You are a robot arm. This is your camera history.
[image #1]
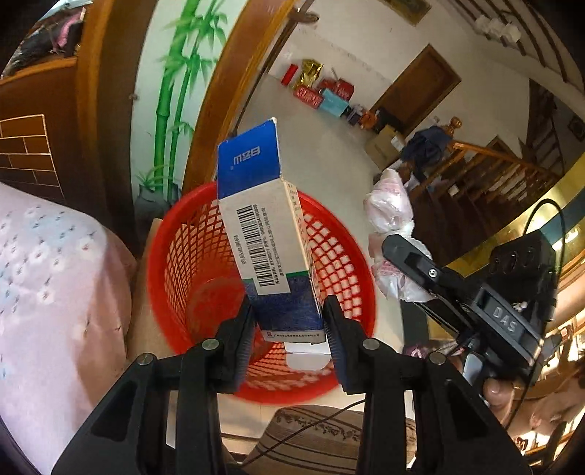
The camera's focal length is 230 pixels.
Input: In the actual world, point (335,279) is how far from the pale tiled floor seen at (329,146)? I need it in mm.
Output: 2343
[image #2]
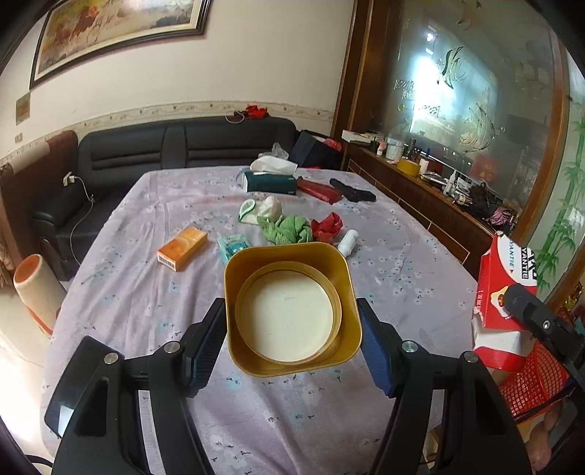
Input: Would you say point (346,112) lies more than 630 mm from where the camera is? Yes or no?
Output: Yes.
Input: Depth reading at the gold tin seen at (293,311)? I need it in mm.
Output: 110
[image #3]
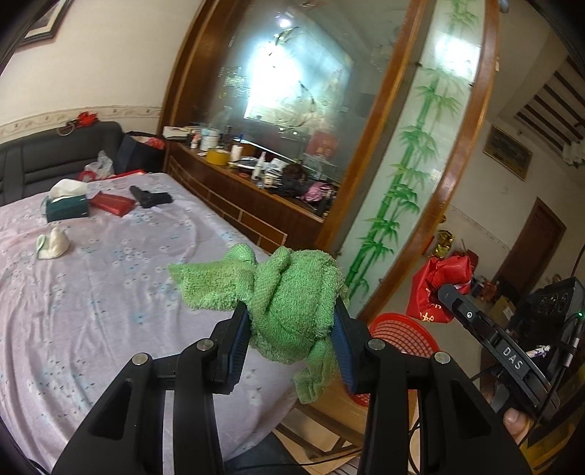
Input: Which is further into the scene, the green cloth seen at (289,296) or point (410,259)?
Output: point (410,259)
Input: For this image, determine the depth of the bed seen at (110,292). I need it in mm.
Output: 305
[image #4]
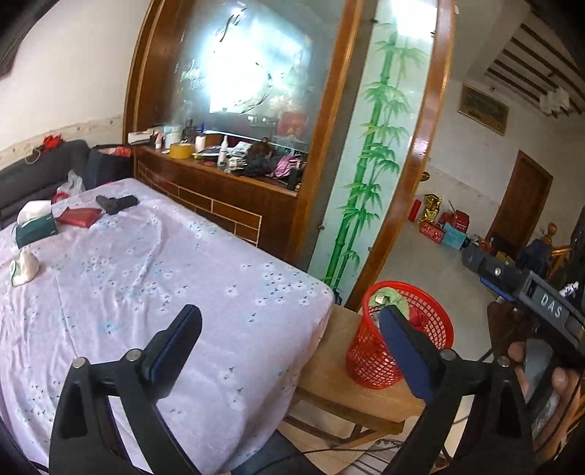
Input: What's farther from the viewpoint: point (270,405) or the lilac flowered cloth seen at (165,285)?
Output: lilac flowered cloth seen at (165,285)
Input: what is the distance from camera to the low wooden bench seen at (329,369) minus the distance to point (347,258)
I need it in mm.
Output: -359
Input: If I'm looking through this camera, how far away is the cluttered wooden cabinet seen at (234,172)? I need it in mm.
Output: 681
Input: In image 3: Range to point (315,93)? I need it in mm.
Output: 731
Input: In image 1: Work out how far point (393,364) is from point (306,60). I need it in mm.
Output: 3839
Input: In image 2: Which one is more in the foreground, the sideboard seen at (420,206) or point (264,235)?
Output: point (264,235)
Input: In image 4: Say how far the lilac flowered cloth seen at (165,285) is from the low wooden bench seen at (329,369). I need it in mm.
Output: 380
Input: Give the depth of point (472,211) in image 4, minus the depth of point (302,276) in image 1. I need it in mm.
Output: 2832
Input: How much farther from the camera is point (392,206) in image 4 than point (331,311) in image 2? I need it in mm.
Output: 405
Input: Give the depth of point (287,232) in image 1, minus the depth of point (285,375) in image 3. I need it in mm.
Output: -221
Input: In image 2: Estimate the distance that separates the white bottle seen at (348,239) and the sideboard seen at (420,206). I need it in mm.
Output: 564
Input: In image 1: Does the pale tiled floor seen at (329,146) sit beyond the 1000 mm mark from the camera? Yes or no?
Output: Yes.
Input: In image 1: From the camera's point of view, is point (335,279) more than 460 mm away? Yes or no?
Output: No.
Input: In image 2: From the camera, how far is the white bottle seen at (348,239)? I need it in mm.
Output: 452
